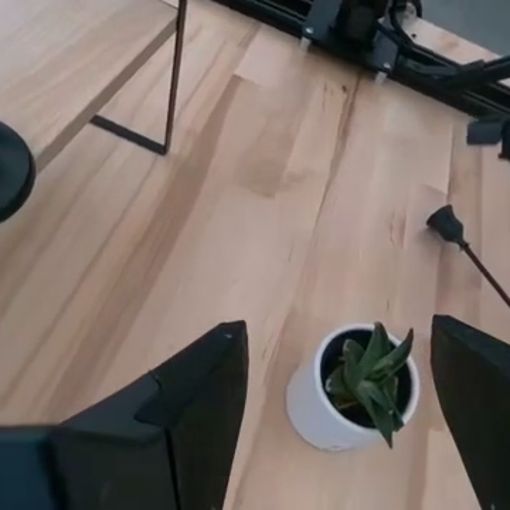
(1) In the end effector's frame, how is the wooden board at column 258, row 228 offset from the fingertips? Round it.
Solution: You'd move 5 centimeters left, 6 centimeters down and 31 centimeters forward.
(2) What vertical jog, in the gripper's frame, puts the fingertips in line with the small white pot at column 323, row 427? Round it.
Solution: You'd move 16 centimeters down.
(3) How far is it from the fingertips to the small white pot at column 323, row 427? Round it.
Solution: Close to 22 centimeters.
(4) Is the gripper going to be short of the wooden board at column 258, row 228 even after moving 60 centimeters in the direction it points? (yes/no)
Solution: no
